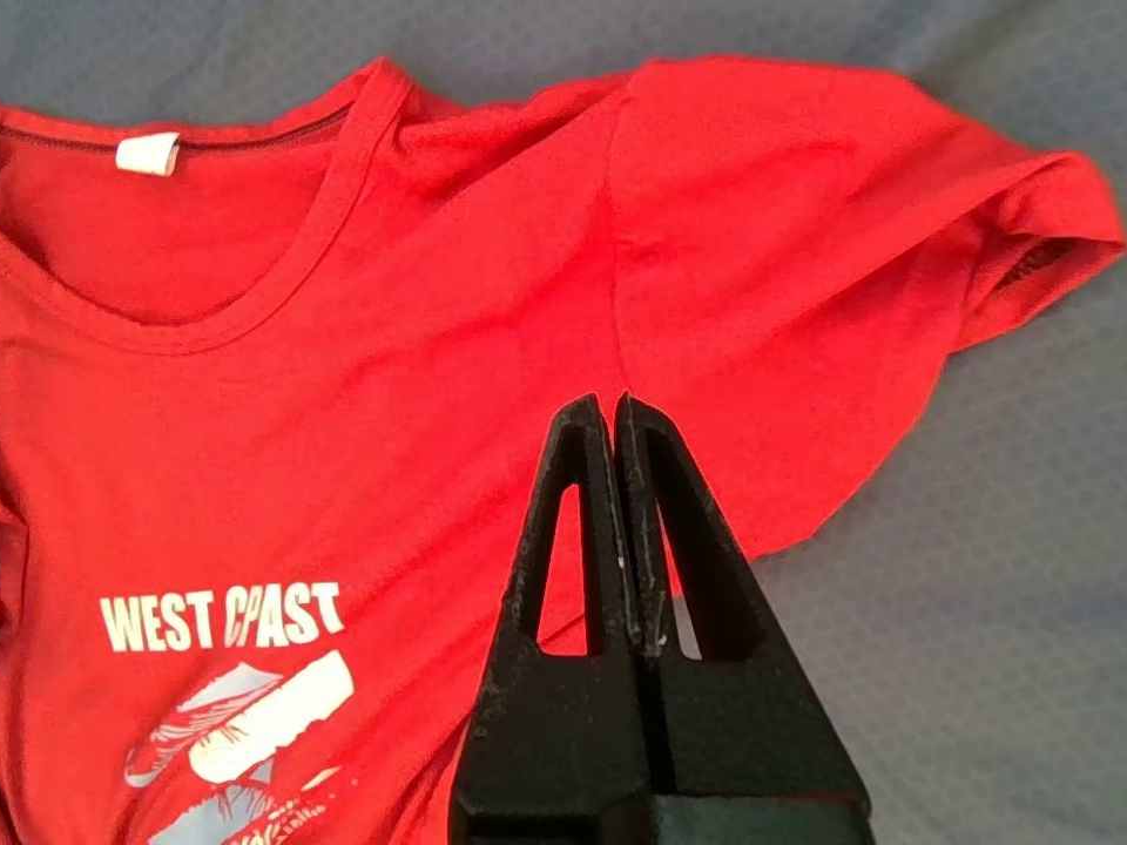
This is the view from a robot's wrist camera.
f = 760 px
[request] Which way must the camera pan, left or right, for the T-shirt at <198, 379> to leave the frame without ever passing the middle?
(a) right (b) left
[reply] (a)
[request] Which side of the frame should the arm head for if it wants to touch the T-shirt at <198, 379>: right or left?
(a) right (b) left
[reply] (b)
